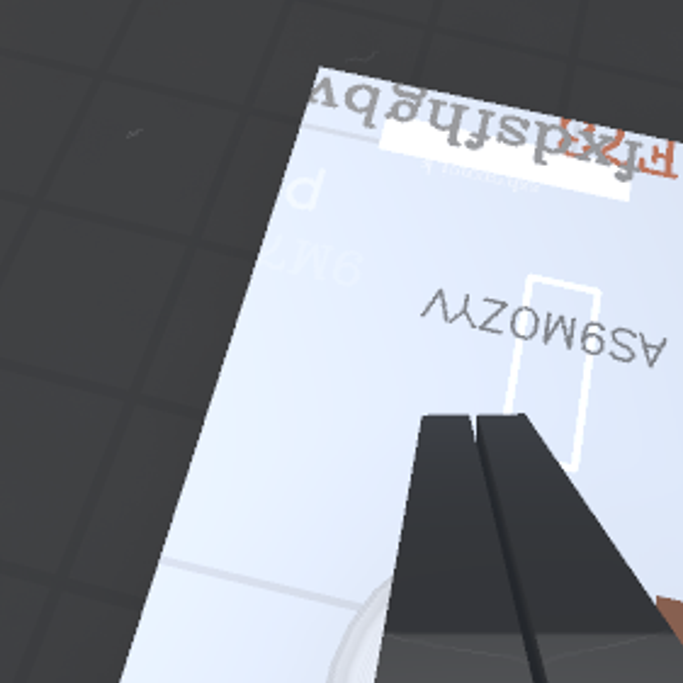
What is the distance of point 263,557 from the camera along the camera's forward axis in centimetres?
18.8

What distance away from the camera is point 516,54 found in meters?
0.25

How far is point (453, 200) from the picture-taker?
217mm

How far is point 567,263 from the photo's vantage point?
0.21m

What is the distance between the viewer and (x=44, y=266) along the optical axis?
0.23 m

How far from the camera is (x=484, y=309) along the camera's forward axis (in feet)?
0.68
